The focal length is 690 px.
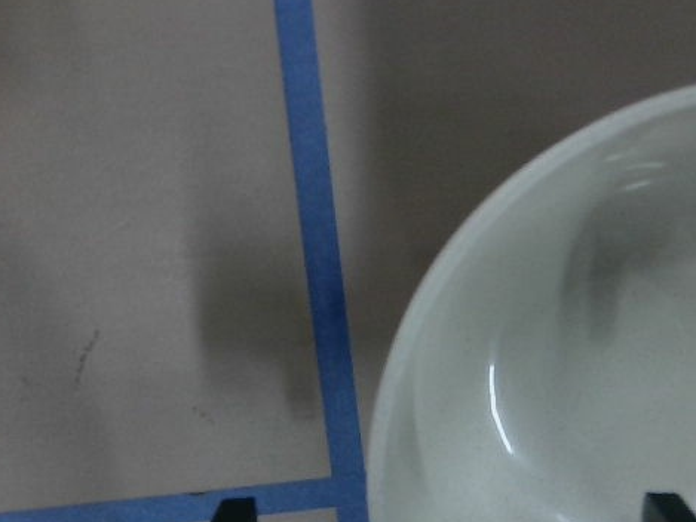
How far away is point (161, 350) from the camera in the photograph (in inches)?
7.85

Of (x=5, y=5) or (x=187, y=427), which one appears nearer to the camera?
(x=5, y=5)

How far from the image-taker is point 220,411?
0.202 metres

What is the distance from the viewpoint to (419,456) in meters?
0.169

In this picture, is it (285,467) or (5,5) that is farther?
(285,467)

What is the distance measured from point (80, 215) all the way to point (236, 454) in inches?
3.19

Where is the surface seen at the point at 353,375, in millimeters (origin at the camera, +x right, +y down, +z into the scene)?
(2, 34, 201)

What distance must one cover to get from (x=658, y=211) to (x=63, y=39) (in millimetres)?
162

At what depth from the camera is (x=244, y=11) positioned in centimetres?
18.2

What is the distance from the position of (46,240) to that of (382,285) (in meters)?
0.093

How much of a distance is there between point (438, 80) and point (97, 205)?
98mm

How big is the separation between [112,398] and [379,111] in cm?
11.1

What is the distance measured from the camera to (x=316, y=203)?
190 millimetres

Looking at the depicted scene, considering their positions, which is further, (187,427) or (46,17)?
(187,427)

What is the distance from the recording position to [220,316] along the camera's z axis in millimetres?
197

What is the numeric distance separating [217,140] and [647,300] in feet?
0.424

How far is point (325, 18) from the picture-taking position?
0.183 m

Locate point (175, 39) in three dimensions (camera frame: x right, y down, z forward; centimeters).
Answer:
(-4.5, -5.8, 18.4)

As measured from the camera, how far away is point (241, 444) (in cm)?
20.4

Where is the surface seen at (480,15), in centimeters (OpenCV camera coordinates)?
(3.5, -6.5, 18.2)

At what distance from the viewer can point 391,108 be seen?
0.613 ft
